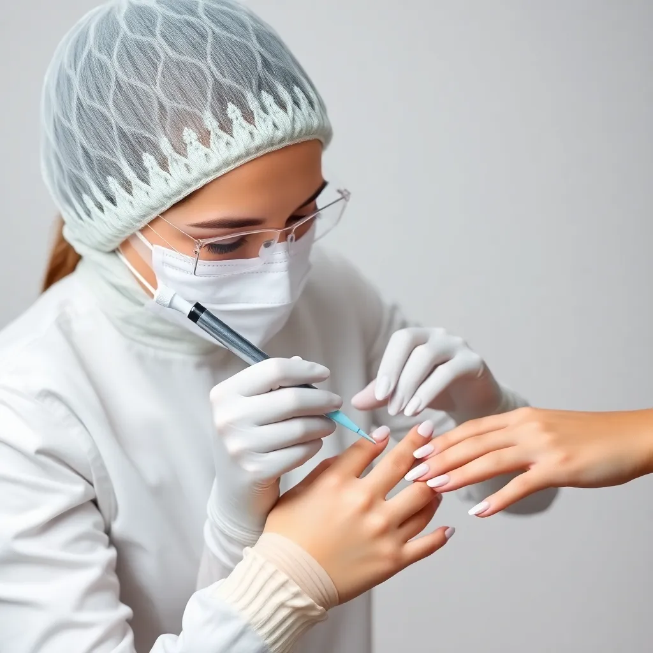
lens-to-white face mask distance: 96.4 centimeters
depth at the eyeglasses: 94.0 centimeters
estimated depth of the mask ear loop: 96.4 centimeters
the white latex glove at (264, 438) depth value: 88.7 centimeters
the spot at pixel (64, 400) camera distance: 94.9 centimeters
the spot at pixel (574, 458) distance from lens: 91.2 centimeters
